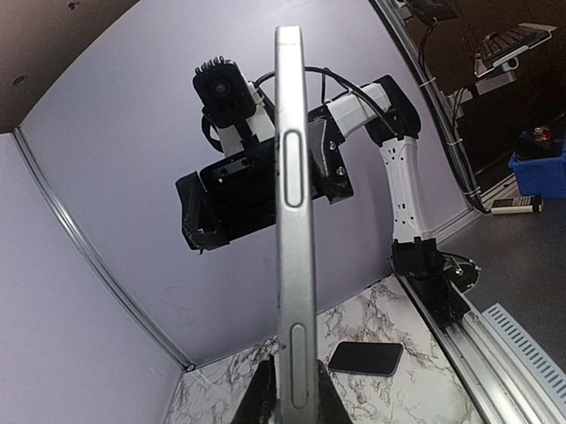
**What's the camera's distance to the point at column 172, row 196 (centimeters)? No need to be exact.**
around 72 centimeters

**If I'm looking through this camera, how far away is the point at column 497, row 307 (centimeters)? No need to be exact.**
around 42 centimeters

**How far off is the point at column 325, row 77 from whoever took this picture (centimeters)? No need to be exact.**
around 62 centimeters

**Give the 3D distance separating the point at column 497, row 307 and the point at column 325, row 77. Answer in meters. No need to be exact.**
around 0.59 meters

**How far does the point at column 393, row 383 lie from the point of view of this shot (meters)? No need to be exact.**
around 0.43 meters

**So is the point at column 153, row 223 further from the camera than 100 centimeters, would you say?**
no

